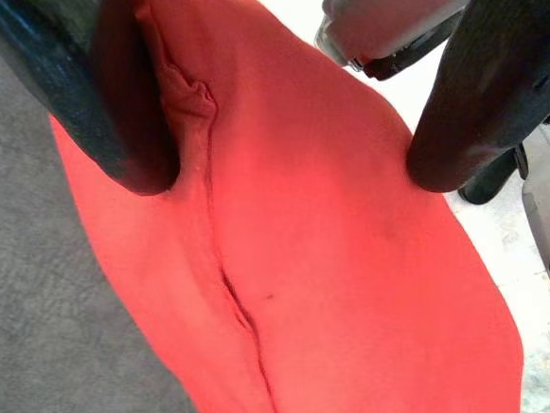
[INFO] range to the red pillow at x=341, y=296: 3.8 inches
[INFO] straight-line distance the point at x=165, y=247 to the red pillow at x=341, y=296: 1.8 inches
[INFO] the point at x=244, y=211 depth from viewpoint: 3.6 inches
